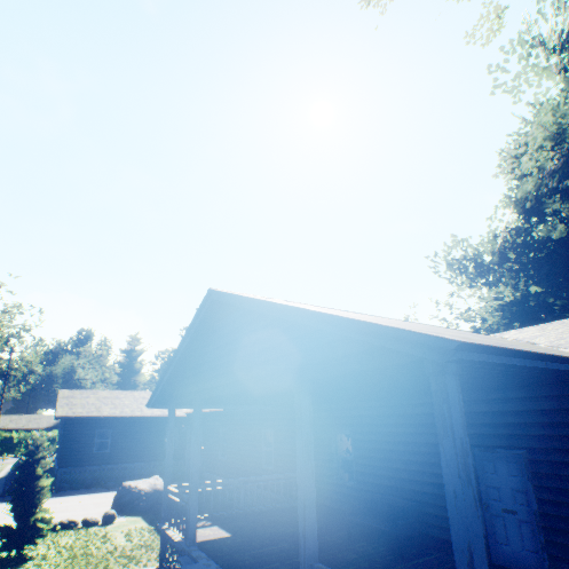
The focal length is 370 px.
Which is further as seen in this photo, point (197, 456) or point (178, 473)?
point (178, 473)

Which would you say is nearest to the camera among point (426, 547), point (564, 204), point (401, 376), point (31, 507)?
point (401, 376)

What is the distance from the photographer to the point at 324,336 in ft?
17.2

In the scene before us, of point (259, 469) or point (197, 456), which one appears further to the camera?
point (259, 469)

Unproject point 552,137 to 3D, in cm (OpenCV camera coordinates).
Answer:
(1459, -784, 2085)

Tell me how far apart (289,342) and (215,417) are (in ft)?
55.1

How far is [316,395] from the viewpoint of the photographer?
886cm

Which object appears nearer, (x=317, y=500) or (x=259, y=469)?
(x=317, y=500)

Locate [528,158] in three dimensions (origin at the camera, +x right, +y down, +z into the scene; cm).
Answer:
(1236, -626, 1932)

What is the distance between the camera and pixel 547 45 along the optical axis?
22.5 meters

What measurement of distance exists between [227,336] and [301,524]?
14.2 feet

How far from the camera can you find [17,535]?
34.6ft

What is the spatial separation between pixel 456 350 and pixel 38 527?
14.1 m

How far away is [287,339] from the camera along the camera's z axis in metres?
6.09

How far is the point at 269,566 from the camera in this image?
731 centimetres

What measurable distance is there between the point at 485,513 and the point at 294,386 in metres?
5.72

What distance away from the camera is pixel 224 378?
807 centimetres

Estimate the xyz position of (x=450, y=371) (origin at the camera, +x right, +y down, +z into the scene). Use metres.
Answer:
(1.62, 0.87, 3.55)

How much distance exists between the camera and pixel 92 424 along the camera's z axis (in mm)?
25732

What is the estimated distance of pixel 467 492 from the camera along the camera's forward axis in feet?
10.4

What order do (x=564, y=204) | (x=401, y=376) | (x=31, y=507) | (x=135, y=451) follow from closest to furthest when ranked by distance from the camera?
(x=401, y=376) → (x=31, y=507) → (x=564, y=204) → (x=135, y=451)

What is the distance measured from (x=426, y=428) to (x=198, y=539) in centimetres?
654

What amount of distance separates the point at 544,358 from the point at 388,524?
7068 millimetres
